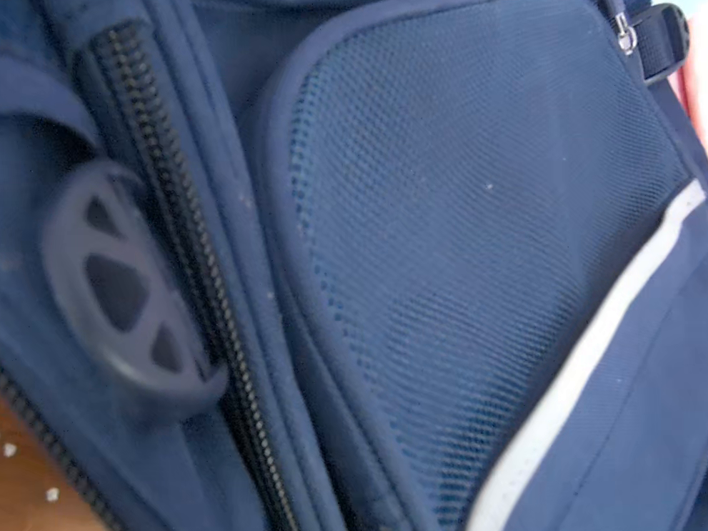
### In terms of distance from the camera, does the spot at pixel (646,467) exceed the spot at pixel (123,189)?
Yep.

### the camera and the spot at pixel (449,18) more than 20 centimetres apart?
Nope.

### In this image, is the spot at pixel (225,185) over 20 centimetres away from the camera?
Nope.

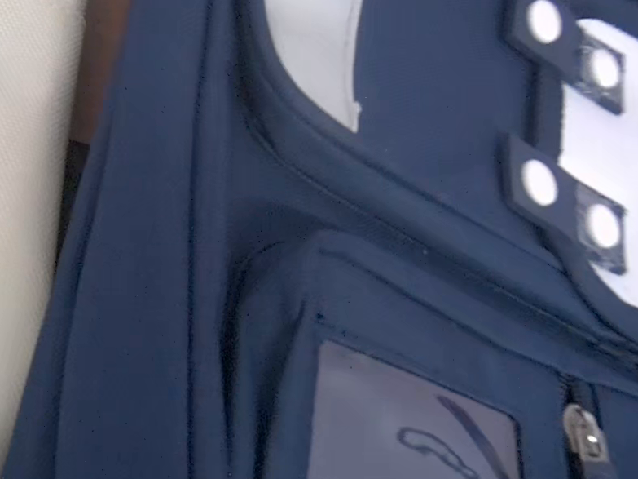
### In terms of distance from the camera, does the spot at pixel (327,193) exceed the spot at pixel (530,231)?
Nope.

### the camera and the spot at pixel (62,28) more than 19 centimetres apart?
Nope.

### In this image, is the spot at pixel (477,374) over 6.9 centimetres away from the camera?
Yep.

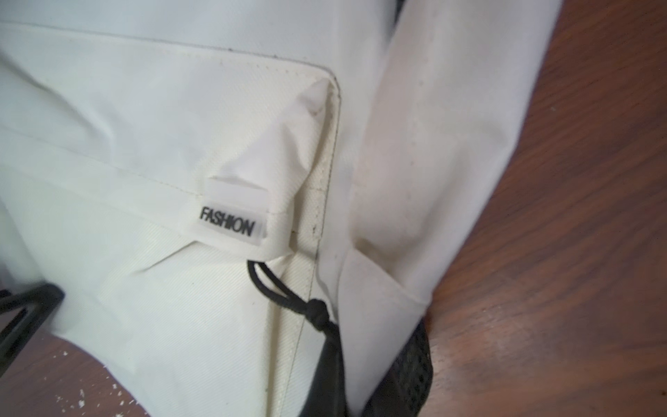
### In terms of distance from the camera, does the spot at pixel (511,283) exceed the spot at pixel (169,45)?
Yep.

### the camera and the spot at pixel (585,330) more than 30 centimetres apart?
Nope.

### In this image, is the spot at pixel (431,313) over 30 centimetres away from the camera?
Nope.

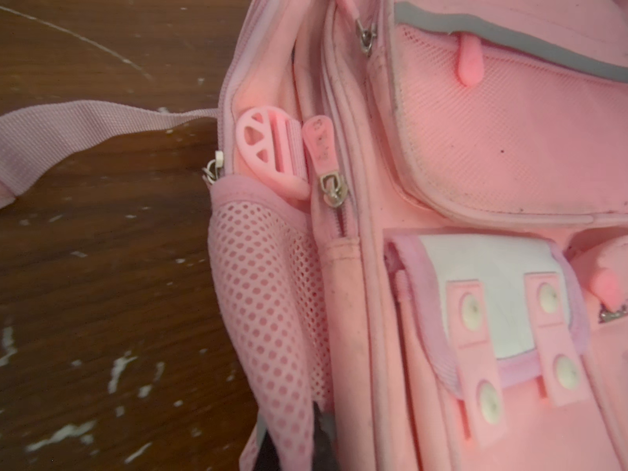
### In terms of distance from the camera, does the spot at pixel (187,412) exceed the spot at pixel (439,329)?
Yep.

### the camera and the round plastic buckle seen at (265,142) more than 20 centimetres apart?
Nope.

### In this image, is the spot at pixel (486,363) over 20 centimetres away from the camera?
Nope.

